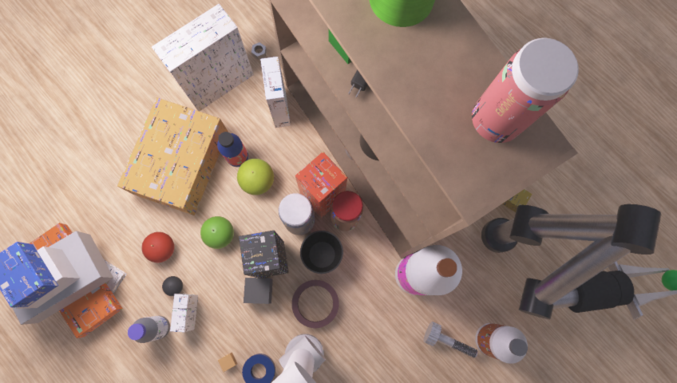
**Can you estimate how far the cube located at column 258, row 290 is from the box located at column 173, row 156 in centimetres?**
Close to 34 centimetres.

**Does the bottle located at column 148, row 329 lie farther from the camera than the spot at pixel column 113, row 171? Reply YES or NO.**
NO

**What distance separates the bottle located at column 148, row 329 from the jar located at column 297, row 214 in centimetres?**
About 36 centimetres.

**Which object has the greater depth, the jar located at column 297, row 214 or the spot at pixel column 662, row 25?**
That would be the spot at pixel column 662, row 25.

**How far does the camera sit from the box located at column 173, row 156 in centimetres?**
Around 104 centimetres.

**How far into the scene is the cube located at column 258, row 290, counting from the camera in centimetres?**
About 103 centimetres from the camera.

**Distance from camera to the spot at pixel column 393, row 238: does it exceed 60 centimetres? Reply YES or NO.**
YES

